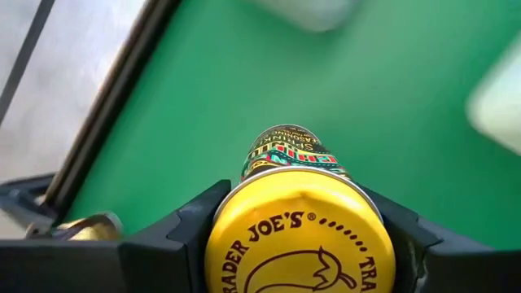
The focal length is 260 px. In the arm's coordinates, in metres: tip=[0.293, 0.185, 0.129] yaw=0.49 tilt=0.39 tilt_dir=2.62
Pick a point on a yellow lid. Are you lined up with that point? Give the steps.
Yellow lid: pixel (300, 236)
Going straight down, the gripper lands at: (287, 195)
Error right in the picture: about 0.009 m
Error up in the picture: about 0.000 m
Picture right, in the arm's axes = (cos(yaw), sin(yaw)) = (cos(0.49), sin(0.49)) = (0.882, 0.471)
Picture up, in the arm's axes = (-sin(yaw), cos(yaw)) = (-0.471, 0.882)
Move = error right * picture right + error up * picture up = 0.009 * (0.882, 0.471) + 0.000 * (-0.471, 0.882) = (0.008, 0.004) m
New position = tip + move = (0.293, 0.185) + (0.008, 0.004) = (0.301, 0.189) m
Distance to move = sqrt(0.008^2 + 0.004^2) = 0.009 m
Lined up (within 0.02 m)? 0.009 < 0.02, so yes
